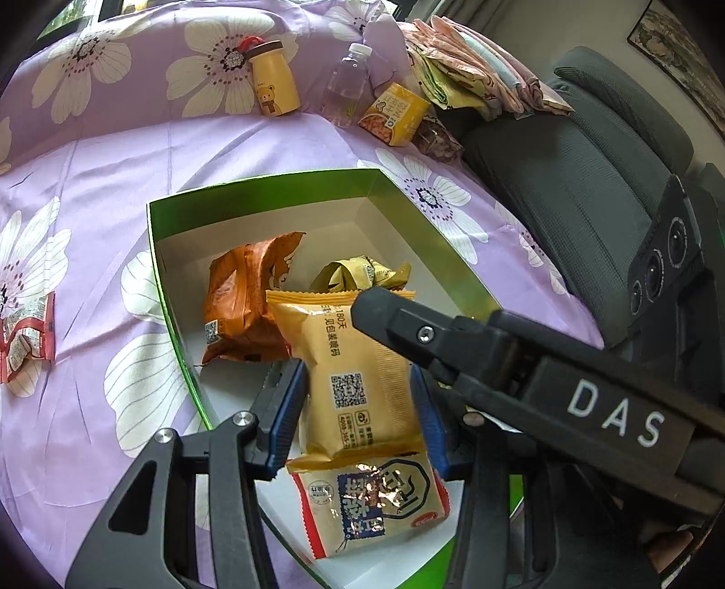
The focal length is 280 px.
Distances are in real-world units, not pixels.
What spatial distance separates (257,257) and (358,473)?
140 mm

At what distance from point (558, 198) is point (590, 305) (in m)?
0.257

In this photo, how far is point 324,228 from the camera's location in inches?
10.35

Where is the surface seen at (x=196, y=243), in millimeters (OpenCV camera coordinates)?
(-126, -40, 180)

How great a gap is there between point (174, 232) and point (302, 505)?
196 mm

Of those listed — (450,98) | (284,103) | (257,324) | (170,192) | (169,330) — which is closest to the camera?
(169,330)

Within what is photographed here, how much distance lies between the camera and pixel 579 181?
0.471 meters

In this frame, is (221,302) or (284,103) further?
(284,103)

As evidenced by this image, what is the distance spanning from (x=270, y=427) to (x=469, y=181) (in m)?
0.582

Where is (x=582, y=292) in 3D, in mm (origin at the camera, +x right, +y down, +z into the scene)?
(496, -11, 487)

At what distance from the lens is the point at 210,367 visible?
6.23 inches

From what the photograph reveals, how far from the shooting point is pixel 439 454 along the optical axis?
69mm

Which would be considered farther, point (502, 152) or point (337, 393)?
point (502, 152)

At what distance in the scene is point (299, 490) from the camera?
0.137 meters

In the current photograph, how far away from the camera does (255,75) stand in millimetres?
323

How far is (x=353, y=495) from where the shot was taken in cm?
13.2

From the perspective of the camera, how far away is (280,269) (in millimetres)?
181

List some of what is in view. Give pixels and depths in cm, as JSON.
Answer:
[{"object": "grey sofa", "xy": [571, 190], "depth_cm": 48.0}, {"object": "dark orange packet", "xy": [245, 299], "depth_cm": 14.8}, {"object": "yellow bear bottle", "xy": [274, 93], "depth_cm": 34.2}, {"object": "crumpled yellow wrapper", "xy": [358, 277], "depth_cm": 17.3}, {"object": "open green box", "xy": [272, 186], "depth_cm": 18.6}, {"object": "orange-yellow snack packet", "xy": [358, 376], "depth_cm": 11.0}]
